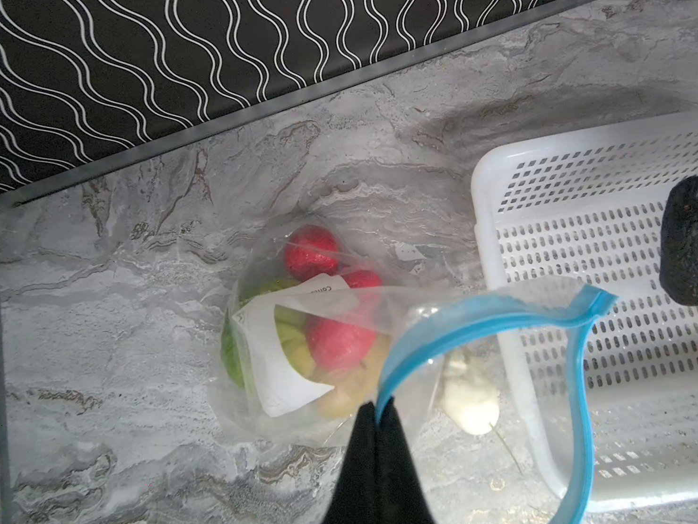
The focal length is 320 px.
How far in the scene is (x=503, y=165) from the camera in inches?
10.48

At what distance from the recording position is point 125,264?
0.41 m

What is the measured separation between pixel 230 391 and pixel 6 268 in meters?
0.31

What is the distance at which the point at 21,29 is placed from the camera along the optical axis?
30.6 centimetres

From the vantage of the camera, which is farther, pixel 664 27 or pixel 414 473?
pixel 664 27

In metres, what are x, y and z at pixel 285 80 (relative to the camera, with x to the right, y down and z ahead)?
(-0.083, -0.230, 0.428)

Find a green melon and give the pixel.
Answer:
(232, 351)

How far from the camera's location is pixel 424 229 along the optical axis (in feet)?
1.20

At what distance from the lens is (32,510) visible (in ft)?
1.21

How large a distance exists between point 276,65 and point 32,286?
14.93 inches

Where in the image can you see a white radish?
(471, 399)

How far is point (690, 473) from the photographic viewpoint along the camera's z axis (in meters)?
0.21

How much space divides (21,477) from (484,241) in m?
0.51

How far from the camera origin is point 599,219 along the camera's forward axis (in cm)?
33.4

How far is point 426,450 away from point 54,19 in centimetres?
51.7

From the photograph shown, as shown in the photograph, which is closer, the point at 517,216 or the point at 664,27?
the point at 517,216

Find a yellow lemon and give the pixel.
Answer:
(348,395)

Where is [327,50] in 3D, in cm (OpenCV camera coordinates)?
(-2.7, -25.8, 40.5)

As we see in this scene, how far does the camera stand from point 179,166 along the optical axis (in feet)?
1.38

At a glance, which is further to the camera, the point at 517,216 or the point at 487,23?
the point at 487,23
